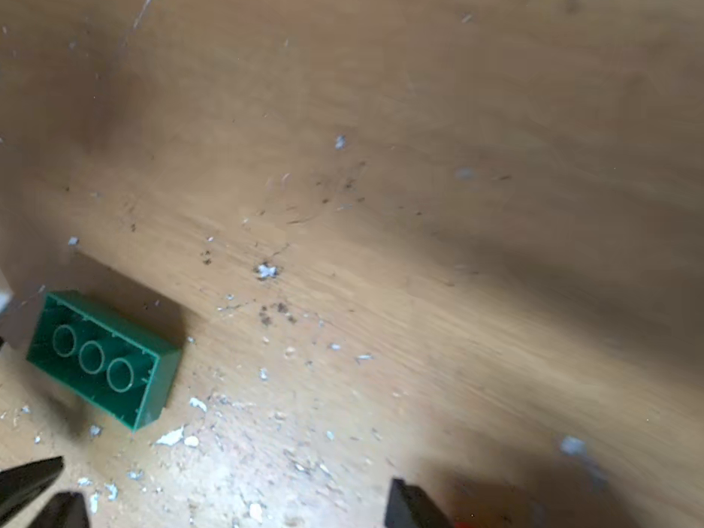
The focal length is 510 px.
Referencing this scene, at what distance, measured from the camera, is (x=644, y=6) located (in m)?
0.188

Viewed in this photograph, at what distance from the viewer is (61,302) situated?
197 mm

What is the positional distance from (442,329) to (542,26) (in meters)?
0.104

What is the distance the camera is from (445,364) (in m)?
0.195

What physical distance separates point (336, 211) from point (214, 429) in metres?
0.099

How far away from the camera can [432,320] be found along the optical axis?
0.643 ft

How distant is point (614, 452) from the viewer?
0.615 ft

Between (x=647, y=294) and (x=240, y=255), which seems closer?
(x=647, y=294)

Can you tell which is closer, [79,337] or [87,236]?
[79,337]

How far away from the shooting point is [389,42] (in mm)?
200

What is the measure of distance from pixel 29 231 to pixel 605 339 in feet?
0.802

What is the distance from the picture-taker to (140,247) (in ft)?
0.706

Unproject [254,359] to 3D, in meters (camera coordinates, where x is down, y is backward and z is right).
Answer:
(0.036, -0.206, -0.041)

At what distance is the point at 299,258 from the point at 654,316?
11.3cm

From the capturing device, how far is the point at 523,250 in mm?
192

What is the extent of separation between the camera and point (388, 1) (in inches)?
7.87

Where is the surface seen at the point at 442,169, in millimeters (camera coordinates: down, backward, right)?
(-33, -196, 30)

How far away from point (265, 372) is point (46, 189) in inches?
5.50

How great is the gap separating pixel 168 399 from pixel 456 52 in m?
0.173

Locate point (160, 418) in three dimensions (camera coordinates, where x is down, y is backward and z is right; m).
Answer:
(0.064, -0.213, -0.084)
